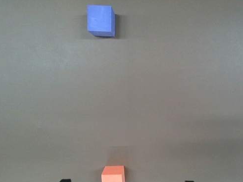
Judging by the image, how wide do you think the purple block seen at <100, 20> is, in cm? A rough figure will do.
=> 7 centimetres.
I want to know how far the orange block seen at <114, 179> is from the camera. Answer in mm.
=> 562 millimetres.
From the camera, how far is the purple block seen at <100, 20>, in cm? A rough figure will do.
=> 47 centimetres.
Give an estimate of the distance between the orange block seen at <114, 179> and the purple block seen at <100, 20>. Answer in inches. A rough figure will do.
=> 17 inches.
